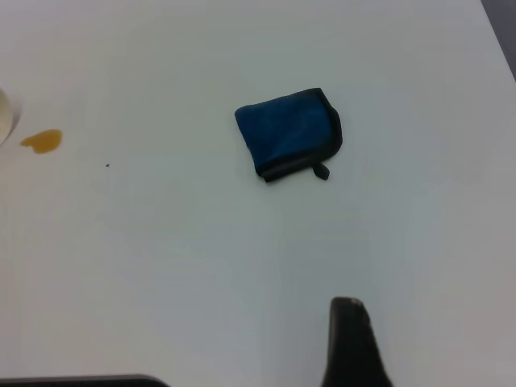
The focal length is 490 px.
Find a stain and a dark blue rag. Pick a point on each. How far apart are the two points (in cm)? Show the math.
Stain: at (45, 141), depth ≈ 60.5 cm
Dark blue rag: at (291, 132), depth ≈ 57.2 cm
Offset in the image plane ≈ 29.9 cm
Depth offset = 60.5 - 57.2 = 3.3 cm
Distance = √(offset in the image plane² + depth offset²) = √(29.9² + 3.3²) = 30.1 cm
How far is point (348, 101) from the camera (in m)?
0.62
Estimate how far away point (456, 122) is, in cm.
59.0
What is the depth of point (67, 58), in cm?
68.2
